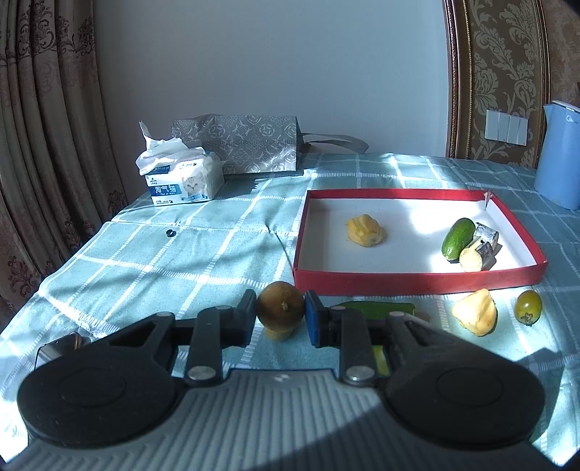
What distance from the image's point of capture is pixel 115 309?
0.265m

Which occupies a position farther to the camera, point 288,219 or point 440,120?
point 440,120

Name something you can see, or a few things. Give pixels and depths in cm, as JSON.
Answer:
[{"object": "patterned bag", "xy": [247, 145], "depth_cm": 54.8}, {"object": "round brown fruit", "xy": [281, 307], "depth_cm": 12.6}, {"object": "red box", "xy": [417, 283], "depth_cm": 23.3}, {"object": "cucumber", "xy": [458, 239], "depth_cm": 26.7}, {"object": "tissue pack", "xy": [181, 181], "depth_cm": 46.0}]

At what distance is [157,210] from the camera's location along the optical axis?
1.589ft

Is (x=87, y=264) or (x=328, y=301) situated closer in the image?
(x=328, y=301)

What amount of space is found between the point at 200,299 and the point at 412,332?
24.1cm

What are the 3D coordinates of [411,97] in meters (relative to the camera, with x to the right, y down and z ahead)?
(0.385, -0.389, 0.662)

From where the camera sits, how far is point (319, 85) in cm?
71.5

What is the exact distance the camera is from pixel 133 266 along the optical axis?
33.4 centimetres

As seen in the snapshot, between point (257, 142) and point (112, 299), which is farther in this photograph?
point (257, 142)

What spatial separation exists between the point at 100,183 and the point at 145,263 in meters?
0.747

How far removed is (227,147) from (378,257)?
1.305 feet

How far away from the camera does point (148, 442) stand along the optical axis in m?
0.036

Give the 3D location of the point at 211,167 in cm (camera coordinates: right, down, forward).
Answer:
(-13.0, -11.6, 48.7)

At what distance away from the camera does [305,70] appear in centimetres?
69.8

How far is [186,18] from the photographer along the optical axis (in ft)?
2.143

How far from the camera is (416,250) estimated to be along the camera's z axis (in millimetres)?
302

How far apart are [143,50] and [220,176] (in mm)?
693
